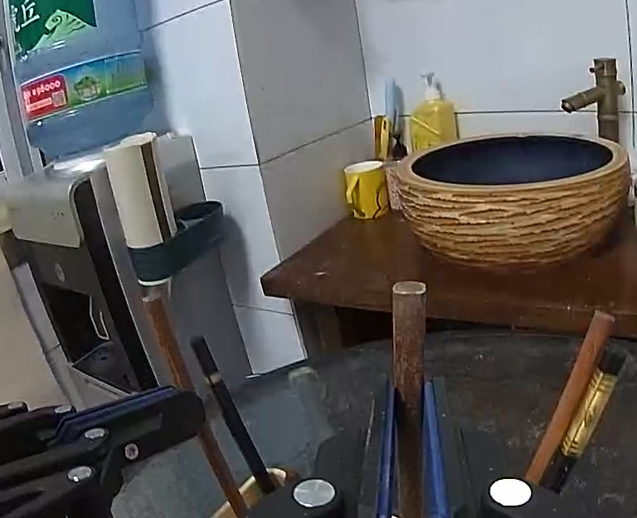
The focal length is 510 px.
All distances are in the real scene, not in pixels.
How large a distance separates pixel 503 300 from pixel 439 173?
0.325 m

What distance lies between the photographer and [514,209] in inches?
24.93

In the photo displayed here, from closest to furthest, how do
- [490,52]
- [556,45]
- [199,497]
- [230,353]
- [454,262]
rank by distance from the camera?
[199,497] < [454,262] < [556,45] < [490,52] < [230,353]

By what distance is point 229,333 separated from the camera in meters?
1.096

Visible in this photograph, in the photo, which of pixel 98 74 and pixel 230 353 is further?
pixel 230 353

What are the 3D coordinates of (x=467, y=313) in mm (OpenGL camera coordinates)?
(205, -76, -684)

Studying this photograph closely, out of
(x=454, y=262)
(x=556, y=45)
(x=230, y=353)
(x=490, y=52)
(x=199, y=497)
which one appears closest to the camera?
(x=199, y=497)

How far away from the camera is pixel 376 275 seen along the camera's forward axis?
82.0 centimetres

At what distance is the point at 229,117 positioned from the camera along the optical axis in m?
0.883

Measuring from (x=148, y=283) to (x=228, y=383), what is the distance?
1.204 feet

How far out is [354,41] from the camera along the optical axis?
108.8 centimetres

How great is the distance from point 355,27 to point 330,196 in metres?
0.403

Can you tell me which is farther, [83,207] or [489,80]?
[489,80]

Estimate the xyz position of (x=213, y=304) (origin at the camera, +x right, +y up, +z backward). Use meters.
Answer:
(-0.220, -0.092, -1.046)

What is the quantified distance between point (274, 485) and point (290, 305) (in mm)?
746

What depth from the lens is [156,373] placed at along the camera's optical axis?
0.925 metres

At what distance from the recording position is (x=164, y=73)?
3.050 feet

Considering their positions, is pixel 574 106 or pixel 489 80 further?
pixel 489 80

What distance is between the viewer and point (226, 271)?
3.474ft

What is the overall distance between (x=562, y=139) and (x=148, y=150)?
0.732m

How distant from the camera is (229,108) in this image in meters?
0.874

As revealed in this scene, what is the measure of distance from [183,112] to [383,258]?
47.7 cm

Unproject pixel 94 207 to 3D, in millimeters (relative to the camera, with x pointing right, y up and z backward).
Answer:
(-375, 84, -786)
